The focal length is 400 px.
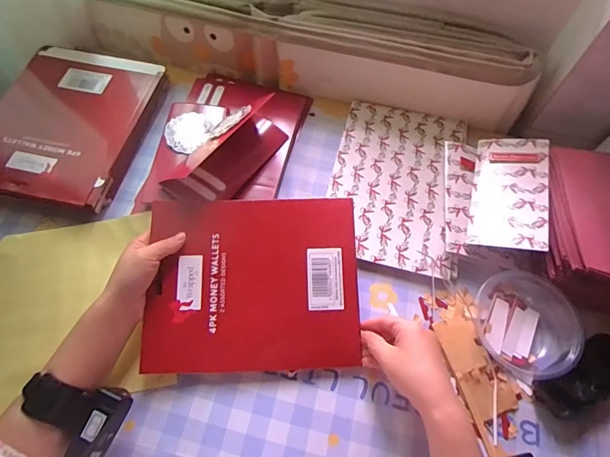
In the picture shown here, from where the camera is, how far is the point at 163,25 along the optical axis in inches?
23.77

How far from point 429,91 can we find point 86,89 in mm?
516

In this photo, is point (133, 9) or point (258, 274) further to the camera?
point (133, 9)

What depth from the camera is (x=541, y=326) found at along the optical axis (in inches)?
18.39

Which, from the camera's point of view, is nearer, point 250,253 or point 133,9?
point 250,253

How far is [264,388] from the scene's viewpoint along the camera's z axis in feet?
1.429

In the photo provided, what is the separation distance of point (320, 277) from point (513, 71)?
37.8 centimetres

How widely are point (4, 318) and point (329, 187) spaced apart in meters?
0.413

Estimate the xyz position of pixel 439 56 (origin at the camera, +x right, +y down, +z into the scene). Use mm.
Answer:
(183, -233, 537)

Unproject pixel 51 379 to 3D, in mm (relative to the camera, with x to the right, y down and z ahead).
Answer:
(-238, 142, 373)

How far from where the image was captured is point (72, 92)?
600 millimetres

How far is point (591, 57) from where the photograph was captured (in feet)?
1.605

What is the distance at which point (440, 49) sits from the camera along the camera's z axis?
0.538 m

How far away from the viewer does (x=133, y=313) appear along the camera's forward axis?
0.415m

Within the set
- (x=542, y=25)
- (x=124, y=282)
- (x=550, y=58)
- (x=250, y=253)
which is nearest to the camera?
(x=124, y=282)

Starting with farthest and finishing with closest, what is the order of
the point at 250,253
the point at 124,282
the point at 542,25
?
the point at 542,25
the point at 250,253
the point at 124,282

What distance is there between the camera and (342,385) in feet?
1.441

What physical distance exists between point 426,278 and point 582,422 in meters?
0.217

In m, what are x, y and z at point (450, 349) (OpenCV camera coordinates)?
(0.166, 0.138, 0.451)

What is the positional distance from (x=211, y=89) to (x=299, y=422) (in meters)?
0.487

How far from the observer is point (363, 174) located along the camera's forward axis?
0.556m

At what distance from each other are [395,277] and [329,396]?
0.163 meters

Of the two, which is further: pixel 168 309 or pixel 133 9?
pixel 133 9
